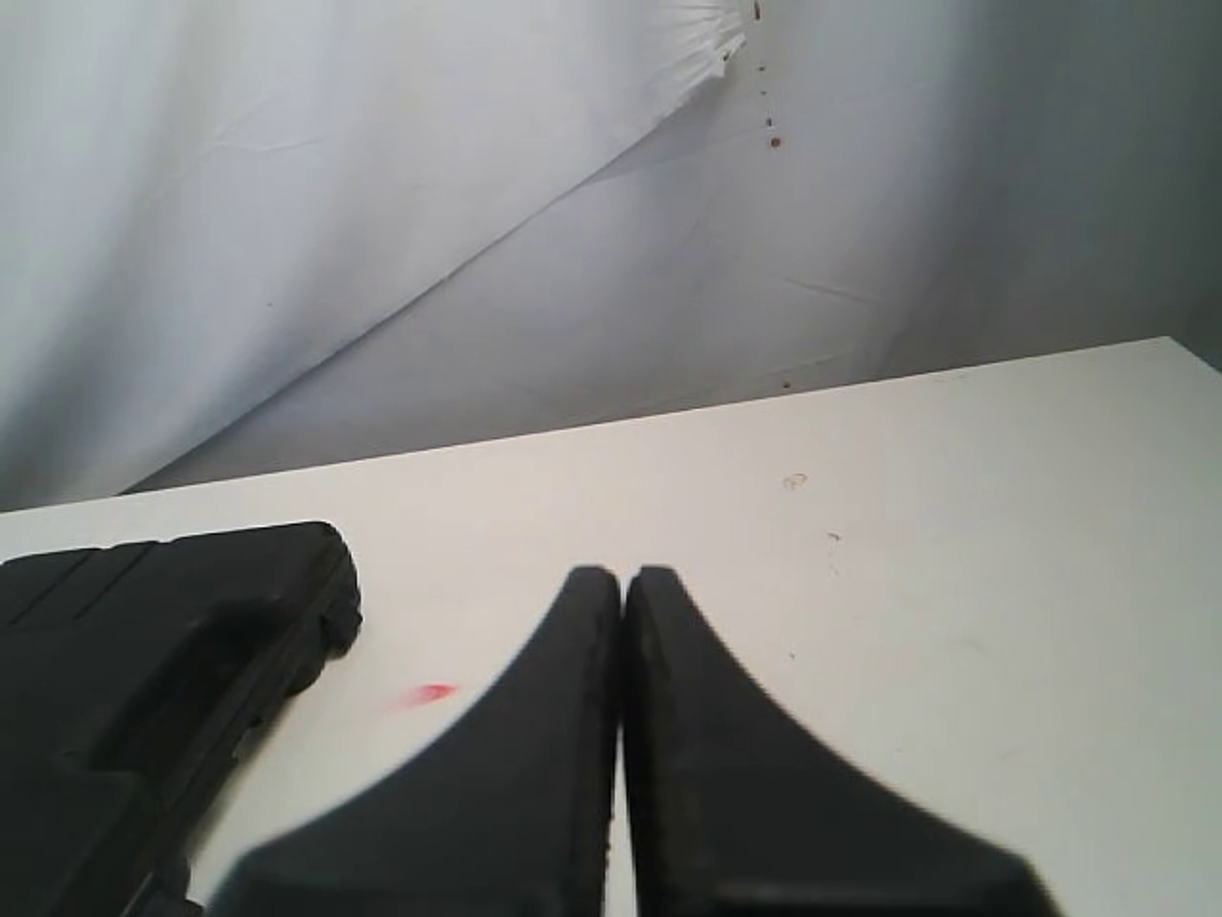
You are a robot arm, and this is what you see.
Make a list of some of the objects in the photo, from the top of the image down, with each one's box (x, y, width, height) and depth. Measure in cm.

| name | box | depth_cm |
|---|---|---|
| white plastic sheet | [0, 0, 741, 506] | 91.9 |
| white plastic sheet | [145, 0, 1077, 487] | 89.6 |
| black plastic case | [0, 523, 361, 394] | 42.6 |

